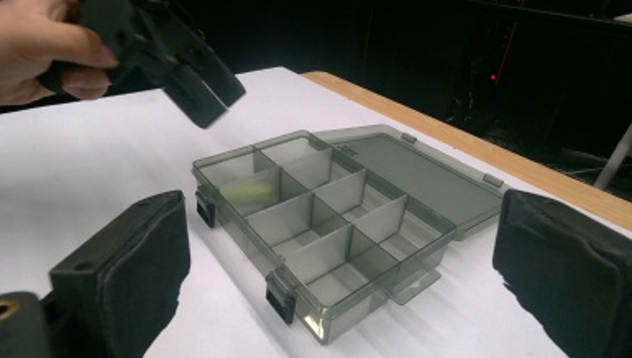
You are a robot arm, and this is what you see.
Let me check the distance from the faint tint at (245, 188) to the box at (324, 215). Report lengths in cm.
It's about 7.4 cm.

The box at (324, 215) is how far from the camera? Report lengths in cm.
The box at (324, 215) sits about 28.9 cm away.

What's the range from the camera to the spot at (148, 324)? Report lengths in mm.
Somewhere near 70 mm.

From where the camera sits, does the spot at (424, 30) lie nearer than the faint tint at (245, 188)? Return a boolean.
false

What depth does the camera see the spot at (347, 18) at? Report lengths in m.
Roughly 1.531 m from the viewpoint.

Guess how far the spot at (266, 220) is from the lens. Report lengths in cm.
Roughly 27.6 cm.

